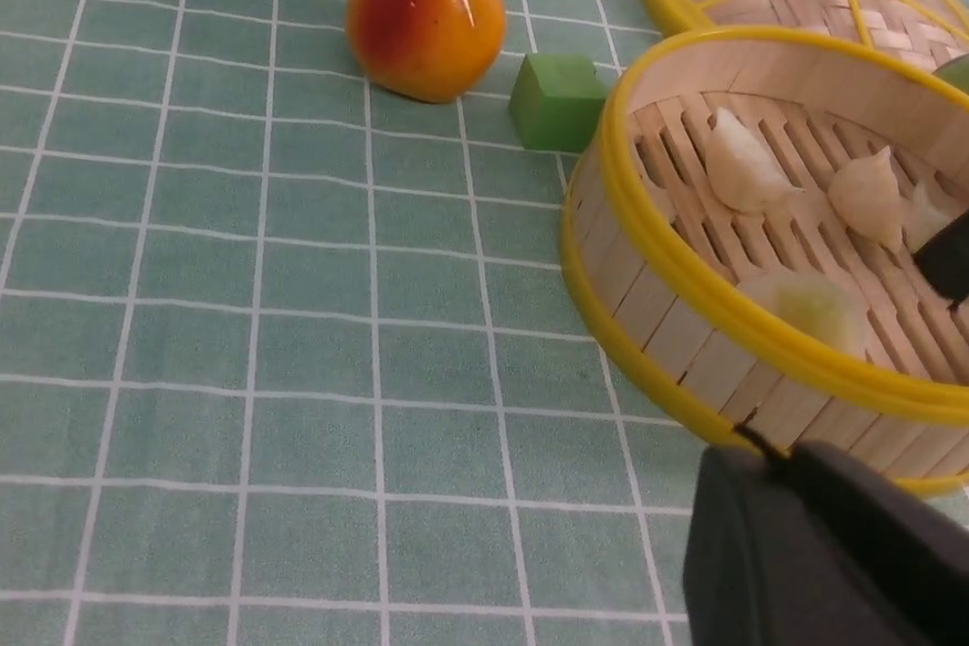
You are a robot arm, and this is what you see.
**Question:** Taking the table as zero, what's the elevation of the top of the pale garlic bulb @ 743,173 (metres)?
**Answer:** 0.05 m

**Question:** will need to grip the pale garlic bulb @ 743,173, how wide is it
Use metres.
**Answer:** 0.03 m

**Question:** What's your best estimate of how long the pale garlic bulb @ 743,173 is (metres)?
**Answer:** 0.04 m

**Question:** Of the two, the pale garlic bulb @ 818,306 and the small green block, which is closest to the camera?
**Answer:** The pale garlic bulb

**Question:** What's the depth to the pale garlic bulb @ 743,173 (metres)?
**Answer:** 0.44 m

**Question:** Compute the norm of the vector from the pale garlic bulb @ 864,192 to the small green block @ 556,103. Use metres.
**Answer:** 0.14 m

